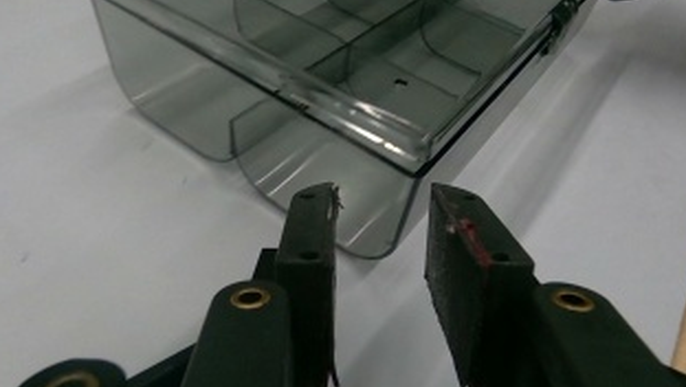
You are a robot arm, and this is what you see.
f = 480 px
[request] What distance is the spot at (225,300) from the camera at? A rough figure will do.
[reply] Approximately 3 inches
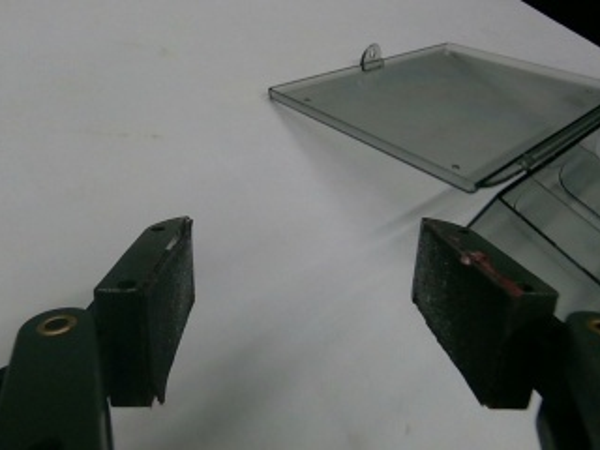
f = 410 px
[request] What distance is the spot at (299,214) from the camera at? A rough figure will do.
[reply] Approximately 7 inches
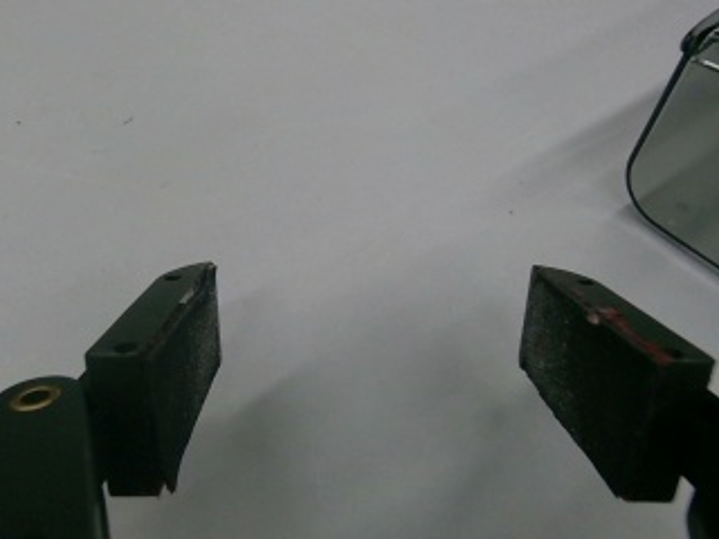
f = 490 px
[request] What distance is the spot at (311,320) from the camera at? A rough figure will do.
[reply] Approximately 5 inches
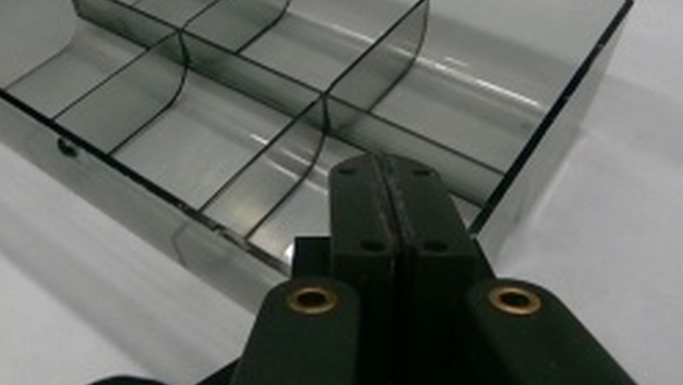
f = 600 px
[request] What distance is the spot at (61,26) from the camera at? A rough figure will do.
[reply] Approximately 9 inches
